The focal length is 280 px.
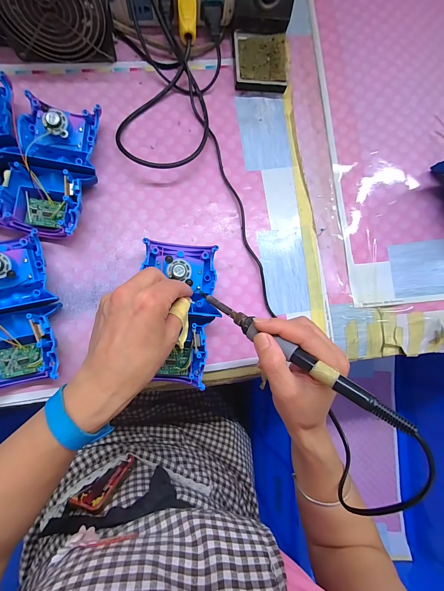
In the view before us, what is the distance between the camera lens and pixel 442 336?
0.367 meters

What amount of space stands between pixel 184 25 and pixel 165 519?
0.539m

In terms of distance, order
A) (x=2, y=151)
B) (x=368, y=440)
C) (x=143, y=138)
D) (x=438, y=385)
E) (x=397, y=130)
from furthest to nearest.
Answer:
(x=368, y=440), (x=438, y=385), (x=397, y=130), (x=143, y=138), (x=2, y=151)

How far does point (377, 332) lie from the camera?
1.193 ft

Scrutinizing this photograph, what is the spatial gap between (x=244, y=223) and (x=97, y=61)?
0.279 m

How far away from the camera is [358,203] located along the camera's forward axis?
39.0cm

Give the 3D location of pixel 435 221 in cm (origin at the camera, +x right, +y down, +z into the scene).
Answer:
(27.0, -9.2, 37.4)

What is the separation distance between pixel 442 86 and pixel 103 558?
0.663 meters

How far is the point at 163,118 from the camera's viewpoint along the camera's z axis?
368 millimetres

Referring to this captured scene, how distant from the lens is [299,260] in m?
0.359

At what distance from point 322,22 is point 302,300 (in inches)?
15.78

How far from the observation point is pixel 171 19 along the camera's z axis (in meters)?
0.363

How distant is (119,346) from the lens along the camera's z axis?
20.9 cm

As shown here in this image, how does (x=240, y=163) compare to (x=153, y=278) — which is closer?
(x=153, y=278)

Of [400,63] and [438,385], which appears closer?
[400,63]

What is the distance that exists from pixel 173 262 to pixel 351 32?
424 millimetres

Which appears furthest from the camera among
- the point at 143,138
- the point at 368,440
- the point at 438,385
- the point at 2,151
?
the point at 368,440

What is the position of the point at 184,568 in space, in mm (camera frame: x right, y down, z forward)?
(-28, 203, 190)

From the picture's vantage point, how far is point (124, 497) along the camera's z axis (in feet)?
1.031

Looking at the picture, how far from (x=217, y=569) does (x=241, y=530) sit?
0.040 m

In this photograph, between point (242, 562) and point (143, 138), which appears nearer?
point (242, 562)

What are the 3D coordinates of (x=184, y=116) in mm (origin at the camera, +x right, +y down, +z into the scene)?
(-50, -230, 371)

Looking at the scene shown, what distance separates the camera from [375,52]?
16.43 inches
